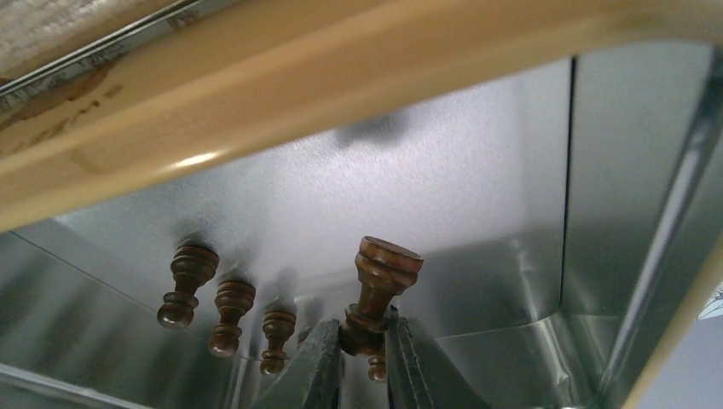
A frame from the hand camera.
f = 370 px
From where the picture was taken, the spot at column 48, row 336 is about 14 centimetres away.
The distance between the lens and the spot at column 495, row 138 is 10 centimetres.
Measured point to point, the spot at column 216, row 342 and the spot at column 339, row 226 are 7 centimetres apart.
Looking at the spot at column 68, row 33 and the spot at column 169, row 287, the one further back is the spot at column 169, row 287.
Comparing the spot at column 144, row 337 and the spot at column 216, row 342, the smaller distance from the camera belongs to the spot at column 216, row 342.
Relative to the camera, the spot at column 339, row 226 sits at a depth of 13 centimetres.
